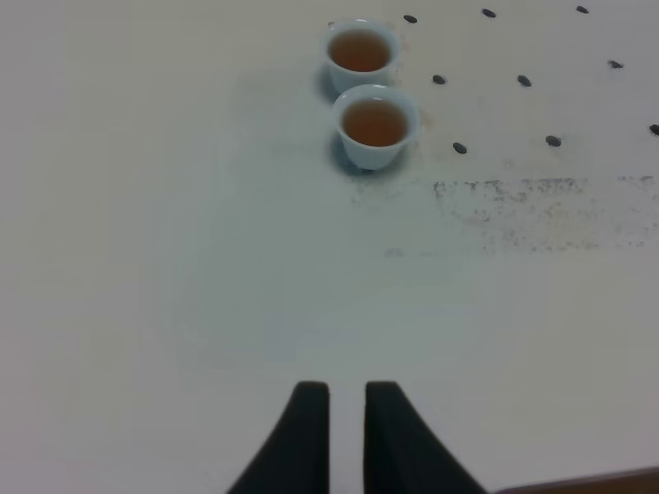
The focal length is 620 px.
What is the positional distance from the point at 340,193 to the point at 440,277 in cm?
8.8

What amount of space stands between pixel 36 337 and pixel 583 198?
14.13 inches

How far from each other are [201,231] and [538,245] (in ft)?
0.72

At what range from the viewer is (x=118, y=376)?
1.098 feet

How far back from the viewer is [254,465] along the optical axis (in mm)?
90

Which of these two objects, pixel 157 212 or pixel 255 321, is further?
pixel 157 212

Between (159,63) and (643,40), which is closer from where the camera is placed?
(159,63)

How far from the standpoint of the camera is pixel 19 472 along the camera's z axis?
0.30 meters

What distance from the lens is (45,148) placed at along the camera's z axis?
413 mm

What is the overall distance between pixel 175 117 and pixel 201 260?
0.12 metres

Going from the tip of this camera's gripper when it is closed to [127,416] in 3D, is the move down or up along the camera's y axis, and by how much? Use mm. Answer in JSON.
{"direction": "down", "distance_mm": 55}

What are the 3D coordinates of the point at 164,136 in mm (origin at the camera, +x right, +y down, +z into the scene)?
(-117, -79, 430)

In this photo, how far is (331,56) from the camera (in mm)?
451

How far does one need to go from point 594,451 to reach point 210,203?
268mm

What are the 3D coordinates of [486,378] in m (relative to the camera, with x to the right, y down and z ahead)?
(0.086, 0.072, 0.356)

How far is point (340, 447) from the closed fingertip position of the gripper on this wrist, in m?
0.21

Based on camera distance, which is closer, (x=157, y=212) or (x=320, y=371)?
(x=320, y=371)

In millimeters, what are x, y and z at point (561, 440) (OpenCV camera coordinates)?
(122, 103, 341)

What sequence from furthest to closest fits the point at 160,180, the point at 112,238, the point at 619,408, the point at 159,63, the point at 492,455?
1. the point at 159,63
2. the point at 160,180
3. the point at 112,238
4. the point at 619,408
5. the point at 492,455

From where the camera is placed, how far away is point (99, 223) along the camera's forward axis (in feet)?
1.27

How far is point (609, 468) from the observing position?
0.34 meters

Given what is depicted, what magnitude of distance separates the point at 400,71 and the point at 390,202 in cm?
13.0

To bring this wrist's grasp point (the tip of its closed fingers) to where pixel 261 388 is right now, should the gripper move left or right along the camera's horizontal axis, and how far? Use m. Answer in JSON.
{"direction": "left", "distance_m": 0.044}

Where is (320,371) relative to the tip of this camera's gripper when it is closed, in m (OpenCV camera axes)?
(-0.011, 0.037, 0.224)

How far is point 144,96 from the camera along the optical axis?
0.45 m

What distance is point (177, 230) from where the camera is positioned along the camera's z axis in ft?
1.28

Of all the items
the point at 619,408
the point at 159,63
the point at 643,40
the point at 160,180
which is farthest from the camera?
the point at 643,40
